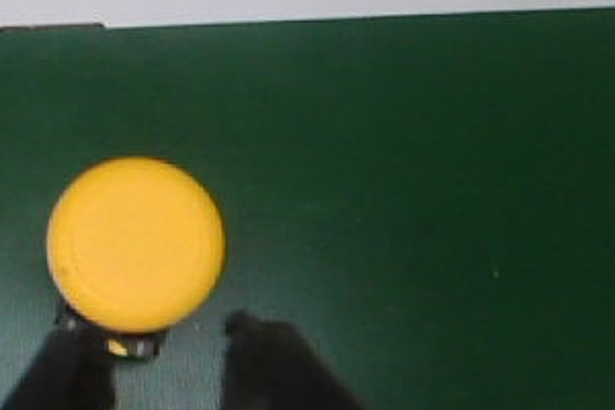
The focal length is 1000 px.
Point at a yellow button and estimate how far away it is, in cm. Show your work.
Position in the image: (134, 236)
Opposite edges: (48, 246), (224, 246)
Span in pixels = 224 − 48 = 176 px
Physical span ≈ 4.3 cm
Depth = focal length × physical span ÷ span in pixels = 1000 × 4.3 ÷ 176 = 24.4 cm
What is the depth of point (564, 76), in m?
0.313
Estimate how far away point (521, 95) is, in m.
0.310
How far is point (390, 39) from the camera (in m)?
0.312
